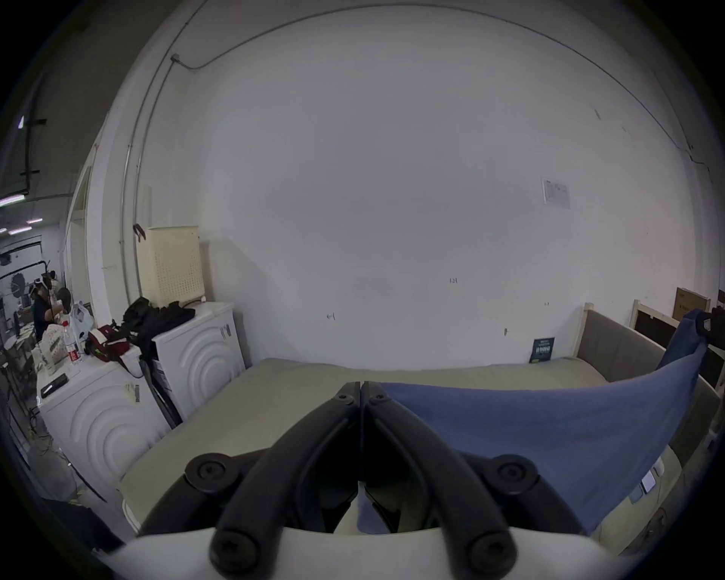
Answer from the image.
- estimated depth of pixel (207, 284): 128.9 centimetres
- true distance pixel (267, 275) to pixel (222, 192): 67.3 centimetres
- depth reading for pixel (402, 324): 109.8 centimetres
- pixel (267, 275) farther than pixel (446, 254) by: 18.9 centimetres
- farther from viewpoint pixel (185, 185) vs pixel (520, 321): pixel (185, 185)
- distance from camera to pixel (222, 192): 113.3 centimetres
